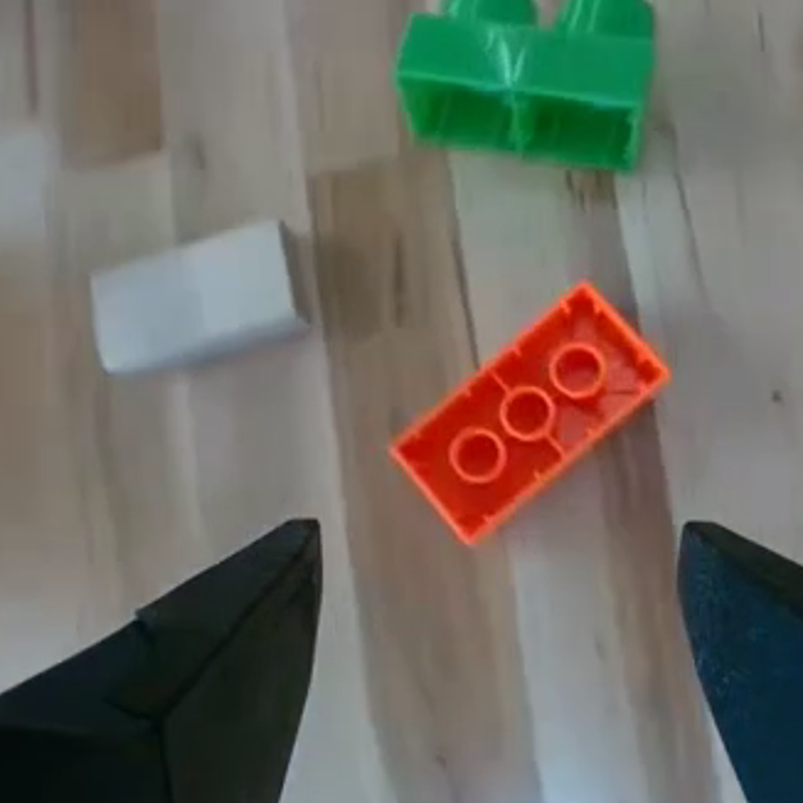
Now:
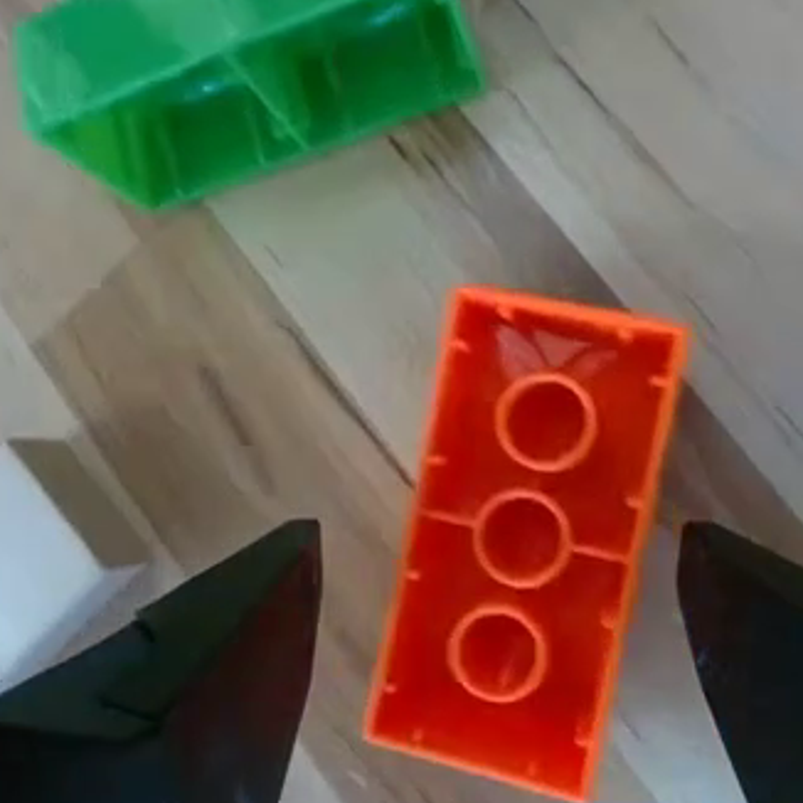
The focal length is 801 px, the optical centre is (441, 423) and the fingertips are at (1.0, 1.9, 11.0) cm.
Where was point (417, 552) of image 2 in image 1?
[474, 384]
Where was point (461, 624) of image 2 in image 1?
[470, 430]
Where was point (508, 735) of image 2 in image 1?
[456, 493]
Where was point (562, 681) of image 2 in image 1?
[497, 486]
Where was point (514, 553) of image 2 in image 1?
[518, 417]
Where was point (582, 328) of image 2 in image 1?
[626, 342]
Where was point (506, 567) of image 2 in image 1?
[509, 420]
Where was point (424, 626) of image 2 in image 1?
[452, 420]
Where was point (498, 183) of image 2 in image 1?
[611, 229]
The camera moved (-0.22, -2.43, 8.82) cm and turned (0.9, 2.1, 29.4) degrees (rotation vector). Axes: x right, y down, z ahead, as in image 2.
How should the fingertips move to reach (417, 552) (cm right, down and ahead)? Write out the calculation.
Match in image 1: (474, 384)
Lens distortion: small
With the camera's turn undone = (474, 384) rotated by (-0.9, -2.1, -29.4) degrees = (426, 392)
Parallax in y = 392 − 552 = -160 px
Pixels from centre = 392 − 423 = -31 px
Depth = (focal length × move down − pixels from centre × move ahead) ÷ parallax = (801 × (-2.43) − (-31) × 8.82) ÷ (-160) = (-1946.43 − (-273.42)) ÷ (-160) = -1673.01 ÷ (-160) = 10.5 cm
Right of the camera = (x − centre x) × depth ÷ focal length = (417 − 441) × 10.5 ÷ 801 = -0.3 cm
Down from the camera = (y − centre y) × depth ÷ focal length = (552 − 423) × 10.5 ÷ 801 = 1.7 cm
From the fingertips = (right, down, depth) − fingertips = (-0.3, 1.7, 10.5) − (1.0, 1.9, 11.0) = (-1.3, -0.2, -0.5) cm
Between the fingers? yes
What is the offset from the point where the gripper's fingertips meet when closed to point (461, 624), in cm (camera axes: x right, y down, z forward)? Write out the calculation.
Match in image 1: (470, 430)
Lens distortion: small
With the camera's turn undone = (470, 430) rotated by (-0.9, -2.1, -29.4) degrees = (445, 434)
Parallax in y = 434 − 624 = -190 px
Pixels from centre = 434 − 423 = 11 px
Depth = (focal length × move down − pixels from centre × move ahead) ÷ parallax = (801 × (-2.43) − 11 × 8.82) ÷ (-190) = (-1946.43 − 97.02) ÷ (-190) = -2043.45 ÷ (-190) = 10.8 cm
Right of the camera = (x − centre x) × depth ÷ focal length = (461 − 441) × 10.8 ÷ 801 = 0.3 cm
Down from the camera = (y − centre y) × depth ÷ focal length = (624 − 423) × 10.8 ÷ 801 = 2.7 cm
From the fingertips = (right, down, depth) − fingertips = (0.3, 2.7, 10.8) − (1.0, 1.9, 11.0) = (-0.7, 0.8, -0.2) cm
Between the fingers? yes
